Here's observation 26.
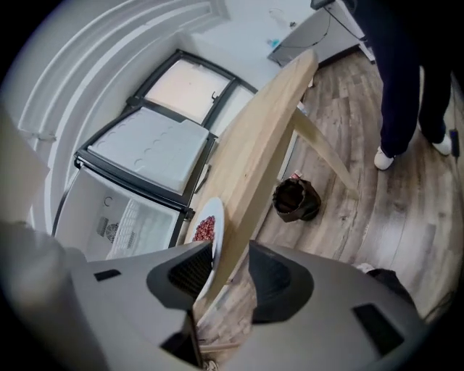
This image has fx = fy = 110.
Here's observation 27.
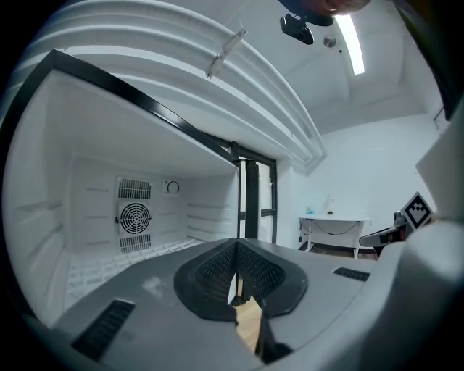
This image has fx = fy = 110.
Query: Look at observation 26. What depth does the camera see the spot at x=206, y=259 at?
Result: 0.095m
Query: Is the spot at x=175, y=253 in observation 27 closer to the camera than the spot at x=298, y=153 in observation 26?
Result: Yes
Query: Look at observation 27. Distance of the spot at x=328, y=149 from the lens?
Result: 1.805m
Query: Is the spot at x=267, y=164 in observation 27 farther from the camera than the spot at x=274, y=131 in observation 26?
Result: Yes
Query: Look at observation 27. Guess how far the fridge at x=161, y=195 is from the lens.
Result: 0.299m
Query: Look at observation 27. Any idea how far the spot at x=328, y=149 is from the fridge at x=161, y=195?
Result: 2.787m
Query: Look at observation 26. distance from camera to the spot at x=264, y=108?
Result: 0.174m
